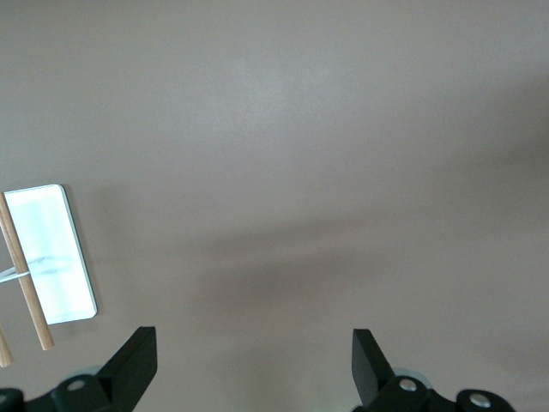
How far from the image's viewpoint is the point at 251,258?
56.8 cm

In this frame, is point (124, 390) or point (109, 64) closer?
point (124, 390)

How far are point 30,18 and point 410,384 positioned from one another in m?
0.676

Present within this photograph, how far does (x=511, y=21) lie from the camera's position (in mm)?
503

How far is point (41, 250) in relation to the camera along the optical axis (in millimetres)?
568

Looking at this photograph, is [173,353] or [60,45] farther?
[173,353]

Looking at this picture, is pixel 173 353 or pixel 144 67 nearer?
pixel 144 67

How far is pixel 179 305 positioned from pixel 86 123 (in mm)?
340

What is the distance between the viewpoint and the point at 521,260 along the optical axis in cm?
56.6

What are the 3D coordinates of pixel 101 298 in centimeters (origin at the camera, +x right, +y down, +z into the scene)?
(-30.9, 15.6, 58.2)

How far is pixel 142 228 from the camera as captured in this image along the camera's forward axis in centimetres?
56.1

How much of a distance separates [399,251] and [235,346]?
334 millimetres

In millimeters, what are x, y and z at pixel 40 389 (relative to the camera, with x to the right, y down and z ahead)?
(-439, 333, 613)

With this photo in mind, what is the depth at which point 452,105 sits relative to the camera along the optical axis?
20.62 inches

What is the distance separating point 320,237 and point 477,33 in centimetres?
39.8

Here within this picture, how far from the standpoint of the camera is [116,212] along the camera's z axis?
0.556 meters

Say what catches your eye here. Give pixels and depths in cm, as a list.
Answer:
- rack (61, 257): 57.0 cm

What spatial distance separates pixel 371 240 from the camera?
562 mm
